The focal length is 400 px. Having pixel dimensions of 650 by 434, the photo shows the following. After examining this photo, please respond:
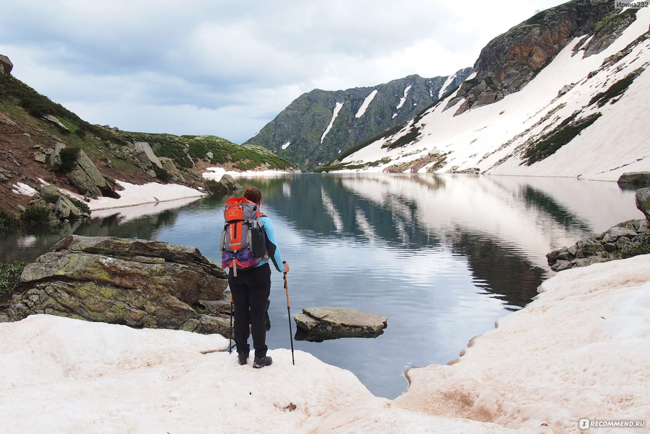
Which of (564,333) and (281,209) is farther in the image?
(281,209)

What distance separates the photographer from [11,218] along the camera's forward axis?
29.1 m

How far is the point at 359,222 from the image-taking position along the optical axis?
36.0 metres

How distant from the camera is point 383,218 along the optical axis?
3731 cm

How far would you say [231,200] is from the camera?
327 inches

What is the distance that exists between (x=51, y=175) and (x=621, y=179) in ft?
232

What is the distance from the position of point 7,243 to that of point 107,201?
20781mm

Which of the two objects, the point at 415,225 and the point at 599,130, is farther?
the point at 599,130

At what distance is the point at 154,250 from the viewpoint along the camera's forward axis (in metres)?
13.3

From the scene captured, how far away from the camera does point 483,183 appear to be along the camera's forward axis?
73750 millimetres

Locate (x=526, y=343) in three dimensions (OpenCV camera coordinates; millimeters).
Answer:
(5130, 3210, 10078)

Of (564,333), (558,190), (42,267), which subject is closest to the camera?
(564,333)

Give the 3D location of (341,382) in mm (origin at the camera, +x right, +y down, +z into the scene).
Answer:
(354, 3608, 8609)

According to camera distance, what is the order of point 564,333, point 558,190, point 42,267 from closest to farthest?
point 564,333
point 42,267
point 558,190

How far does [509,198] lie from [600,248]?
32.2 metres

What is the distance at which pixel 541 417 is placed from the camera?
570cm

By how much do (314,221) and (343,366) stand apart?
87.8ft

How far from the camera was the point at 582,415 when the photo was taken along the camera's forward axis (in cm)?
544

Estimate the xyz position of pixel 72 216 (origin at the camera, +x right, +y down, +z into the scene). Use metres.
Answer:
(-21.95, -0.08, 34.41)

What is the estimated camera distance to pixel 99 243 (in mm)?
12859

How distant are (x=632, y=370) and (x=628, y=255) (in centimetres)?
1258

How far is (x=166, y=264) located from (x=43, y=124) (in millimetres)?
44494

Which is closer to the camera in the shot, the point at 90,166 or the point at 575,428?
the point at 575,428
